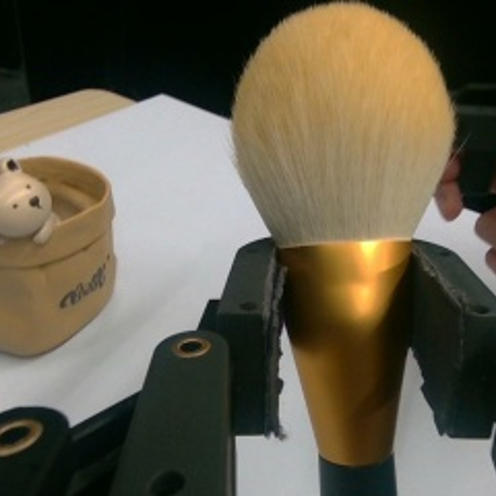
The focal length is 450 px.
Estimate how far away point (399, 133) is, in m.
0.08
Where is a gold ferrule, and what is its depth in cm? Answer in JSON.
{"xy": [352, 333], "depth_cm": 8.2}
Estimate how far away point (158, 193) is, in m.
0.38
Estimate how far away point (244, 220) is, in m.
0.38
